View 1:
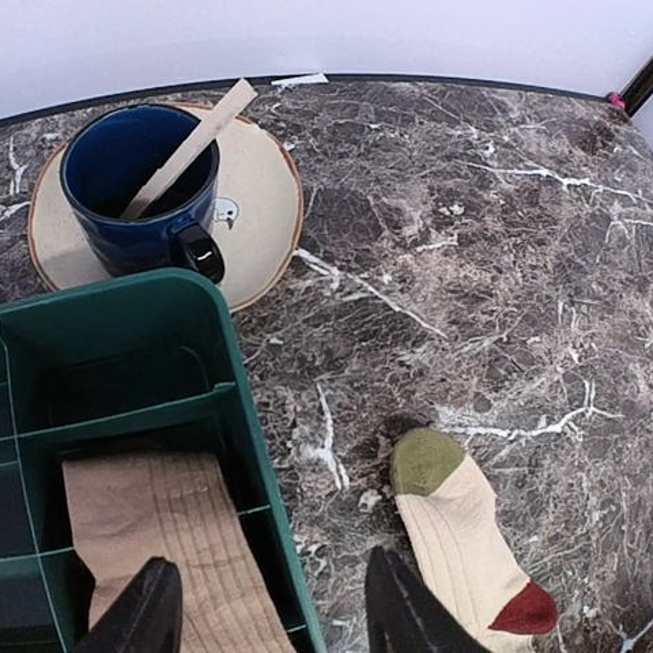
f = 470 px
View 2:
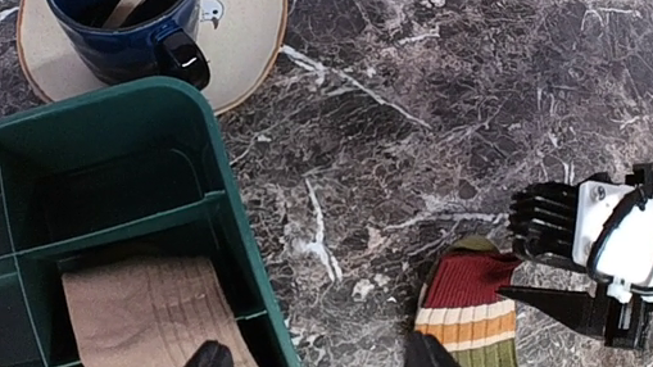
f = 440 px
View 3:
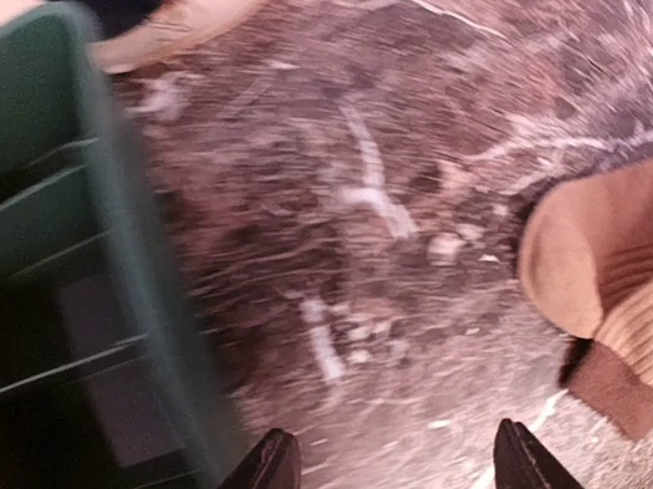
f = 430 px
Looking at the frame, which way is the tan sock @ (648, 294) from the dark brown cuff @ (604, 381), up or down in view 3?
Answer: Up
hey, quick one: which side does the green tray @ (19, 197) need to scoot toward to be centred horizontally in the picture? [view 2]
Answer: Right
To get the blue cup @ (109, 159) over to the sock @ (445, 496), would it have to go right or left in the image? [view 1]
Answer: Right
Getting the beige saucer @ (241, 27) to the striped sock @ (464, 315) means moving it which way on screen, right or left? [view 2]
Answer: Right
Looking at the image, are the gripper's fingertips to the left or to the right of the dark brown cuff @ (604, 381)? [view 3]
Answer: Left
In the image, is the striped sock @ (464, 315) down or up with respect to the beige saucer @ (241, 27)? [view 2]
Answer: Down
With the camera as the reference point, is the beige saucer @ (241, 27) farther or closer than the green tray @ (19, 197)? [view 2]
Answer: Farther
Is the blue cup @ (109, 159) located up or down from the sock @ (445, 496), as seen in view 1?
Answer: Up
